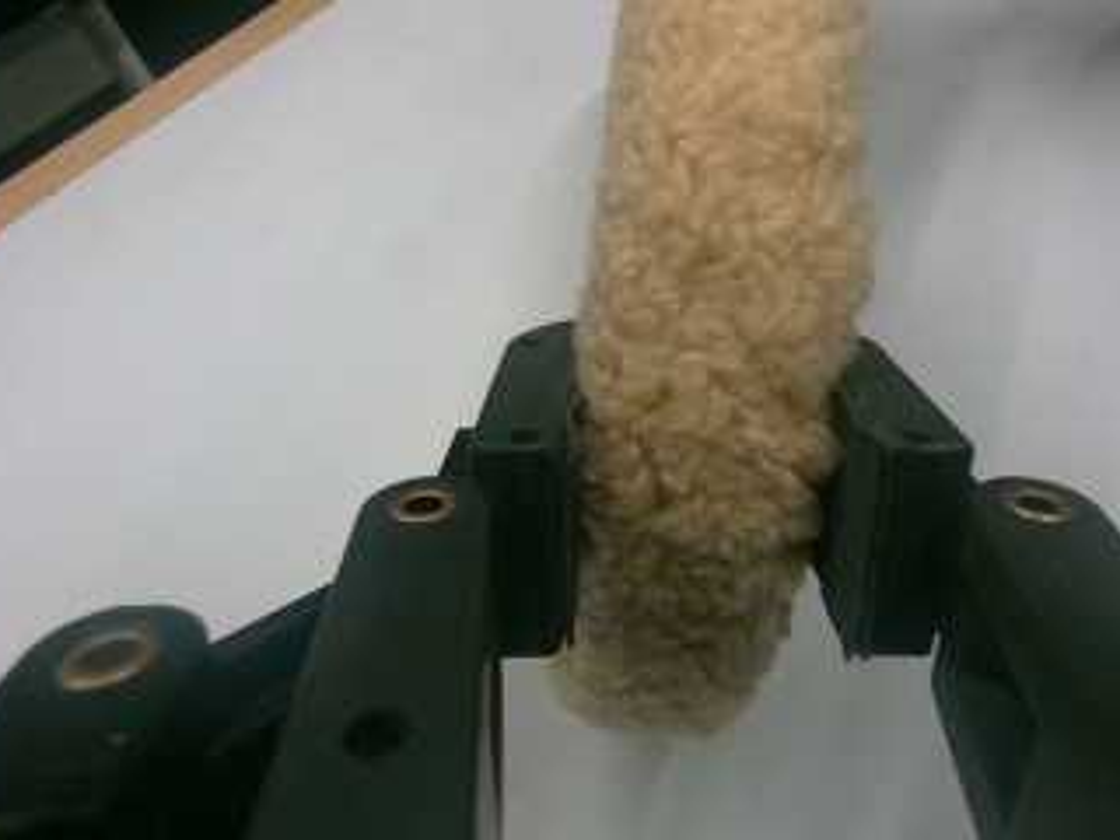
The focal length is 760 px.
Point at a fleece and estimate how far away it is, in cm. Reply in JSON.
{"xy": [719, 316], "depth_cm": 9.1}
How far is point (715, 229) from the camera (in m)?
0.09
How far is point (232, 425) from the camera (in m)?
0.24
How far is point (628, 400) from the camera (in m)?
0.09
